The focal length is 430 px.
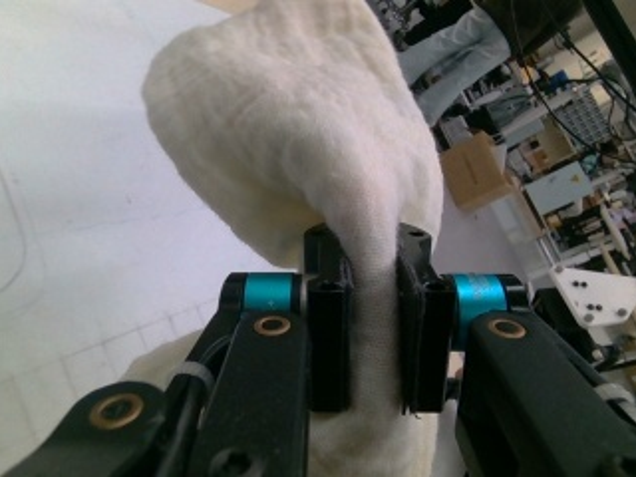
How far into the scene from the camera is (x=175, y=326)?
239 mm

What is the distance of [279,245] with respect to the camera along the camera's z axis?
11.4 cm

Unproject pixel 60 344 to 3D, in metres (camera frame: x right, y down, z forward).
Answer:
(-0.114, 0.047, 0.191)

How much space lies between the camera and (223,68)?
0.337 ft

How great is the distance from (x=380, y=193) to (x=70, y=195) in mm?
195

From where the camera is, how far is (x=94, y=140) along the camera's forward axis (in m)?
0.249

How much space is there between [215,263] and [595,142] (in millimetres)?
5012

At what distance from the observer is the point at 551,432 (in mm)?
50

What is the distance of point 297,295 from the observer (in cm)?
8.0

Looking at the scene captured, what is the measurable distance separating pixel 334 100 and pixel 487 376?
6.6 centimetres

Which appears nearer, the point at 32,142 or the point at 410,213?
the point at 410,213

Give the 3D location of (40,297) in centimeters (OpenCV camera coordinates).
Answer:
(-12.4, 2.6, 19.3)

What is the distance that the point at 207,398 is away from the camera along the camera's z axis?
64mm

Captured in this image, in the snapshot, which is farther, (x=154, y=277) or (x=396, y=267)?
(x=154, y=277)

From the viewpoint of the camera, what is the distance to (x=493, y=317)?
7.2 cm

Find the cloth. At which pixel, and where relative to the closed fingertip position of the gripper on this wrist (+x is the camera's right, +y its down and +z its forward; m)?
[318, 150], offset (-0.011, -0.026, -0.024)

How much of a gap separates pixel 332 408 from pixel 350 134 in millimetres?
56

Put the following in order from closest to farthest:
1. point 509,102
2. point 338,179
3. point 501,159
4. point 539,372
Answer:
1. point 539,372
2. point 338,179
3. point 501,159
4. point 509,102
